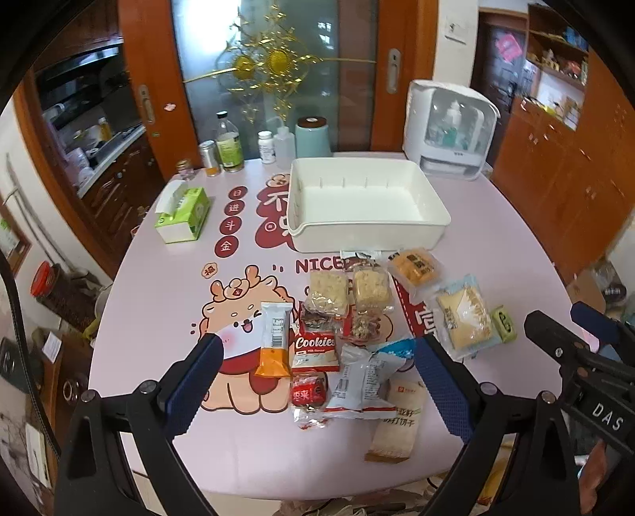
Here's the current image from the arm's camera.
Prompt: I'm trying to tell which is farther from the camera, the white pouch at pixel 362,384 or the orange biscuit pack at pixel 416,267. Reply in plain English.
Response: The farther one is the orange biscuit pack.

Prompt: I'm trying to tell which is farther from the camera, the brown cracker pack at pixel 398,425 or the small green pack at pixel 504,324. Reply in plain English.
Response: The farther one is the small green pack.

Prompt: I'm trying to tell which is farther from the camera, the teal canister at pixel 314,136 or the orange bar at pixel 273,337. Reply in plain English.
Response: The farther one is the teal canister.

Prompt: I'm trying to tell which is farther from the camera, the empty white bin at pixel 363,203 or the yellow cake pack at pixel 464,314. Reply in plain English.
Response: The farther one is the empty white bin.

